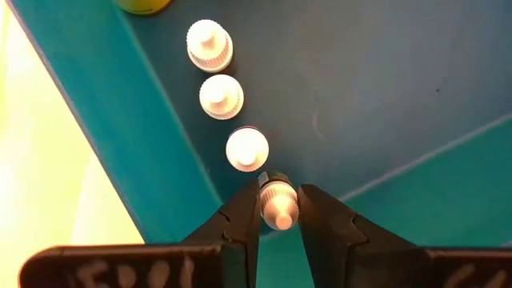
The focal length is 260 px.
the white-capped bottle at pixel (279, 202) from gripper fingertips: 13 millimeters.
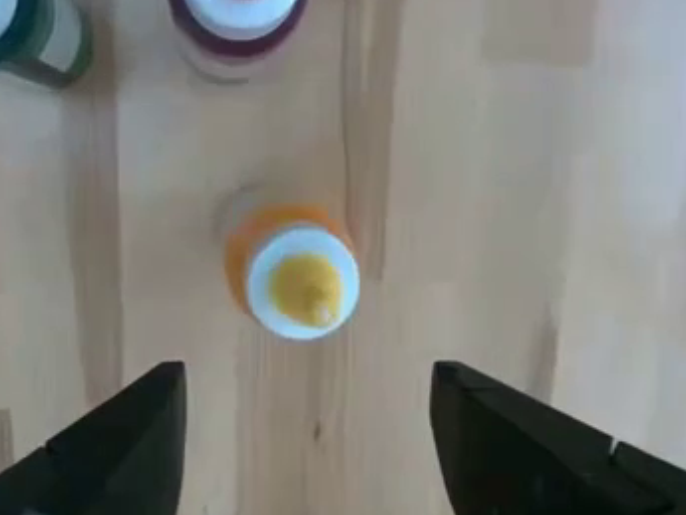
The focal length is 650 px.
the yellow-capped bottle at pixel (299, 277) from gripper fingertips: 43 millimeters.
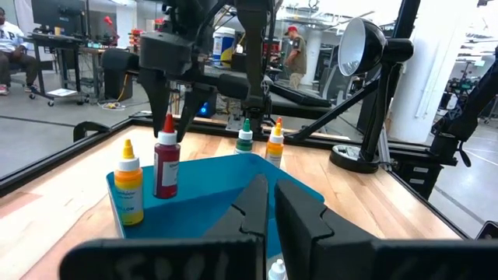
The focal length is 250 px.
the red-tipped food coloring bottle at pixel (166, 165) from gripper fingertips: 282 millimeters.
